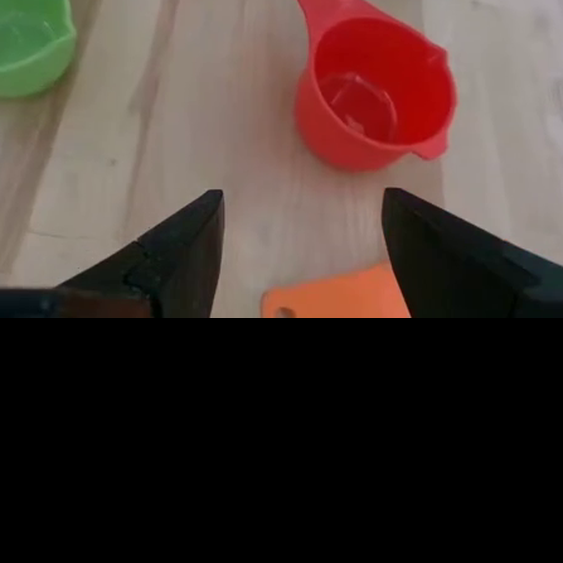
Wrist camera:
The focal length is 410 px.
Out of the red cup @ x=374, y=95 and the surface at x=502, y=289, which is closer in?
surface at x=502, y=289

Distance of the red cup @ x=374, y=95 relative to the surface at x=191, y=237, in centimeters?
21.7

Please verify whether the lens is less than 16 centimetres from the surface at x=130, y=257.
yes

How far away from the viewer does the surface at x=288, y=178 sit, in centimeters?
24.1

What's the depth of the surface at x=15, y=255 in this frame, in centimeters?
19.2

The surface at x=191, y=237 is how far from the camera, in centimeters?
7.5

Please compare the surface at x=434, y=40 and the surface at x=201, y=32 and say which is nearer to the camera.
surface at x=201, y=32

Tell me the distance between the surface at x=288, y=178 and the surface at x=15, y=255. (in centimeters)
14.6

